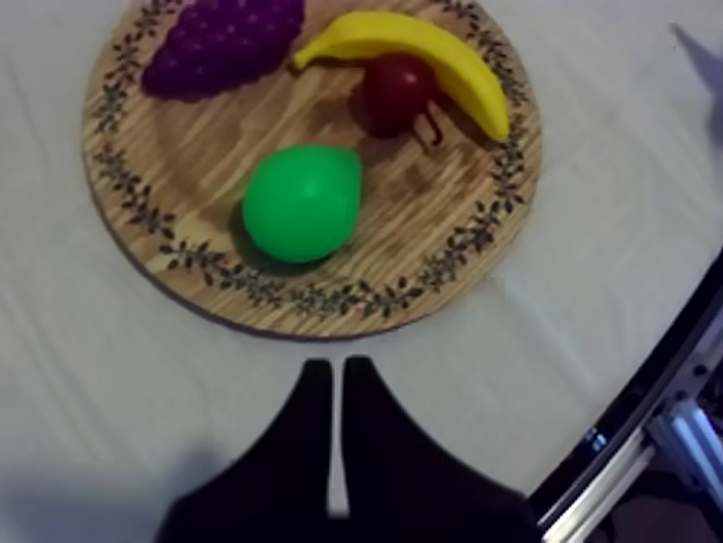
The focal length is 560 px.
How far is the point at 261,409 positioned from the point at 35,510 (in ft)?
0.544

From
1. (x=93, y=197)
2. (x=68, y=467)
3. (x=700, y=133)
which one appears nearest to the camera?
(x=68, y=467)

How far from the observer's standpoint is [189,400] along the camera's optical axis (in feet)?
1.056

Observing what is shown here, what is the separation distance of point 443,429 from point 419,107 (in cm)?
21.2

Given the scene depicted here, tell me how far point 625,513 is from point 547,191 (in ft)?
0.796

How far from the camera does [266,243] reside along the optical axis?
1.038 ft

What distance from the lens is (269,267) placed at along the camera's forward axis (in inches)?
13.61

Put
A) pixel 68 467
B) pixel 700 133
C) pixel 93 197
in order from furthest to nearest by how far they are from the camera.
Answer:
pixel 700 133, pixel 93 197, pixel 68 467

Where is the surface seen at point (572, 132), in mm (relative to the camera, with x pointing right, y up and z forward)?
(170, 112, 418)

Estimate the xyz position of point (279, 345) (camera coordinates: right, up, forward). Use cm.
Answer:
(-5.0, -4.6, 33.9)

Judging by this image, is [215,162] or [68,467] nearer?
[68,467]

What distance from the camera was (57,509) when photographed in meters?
0.289

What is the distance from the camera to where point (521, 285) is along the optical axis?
1.221 feet

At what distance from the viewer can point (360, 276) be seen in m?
0.351

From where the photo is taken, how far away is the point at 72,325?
32.1cm

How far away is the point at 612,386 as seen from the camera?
36.2 centimetres

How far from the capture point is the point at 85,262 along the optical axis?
1.093ft

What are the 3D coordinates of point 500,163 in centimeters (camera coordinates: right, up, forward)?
(10.0, 7.7, 39.0)

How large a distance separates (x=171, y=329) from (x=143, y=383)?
0.038m

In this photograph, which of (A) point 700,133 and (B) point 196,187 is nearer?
(B) point 196,187

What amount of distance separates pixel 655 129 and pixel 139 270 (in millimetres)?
436

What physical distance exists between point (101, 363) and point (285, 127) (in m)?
0.201

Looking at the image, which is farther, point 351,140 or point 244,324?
point 351,140
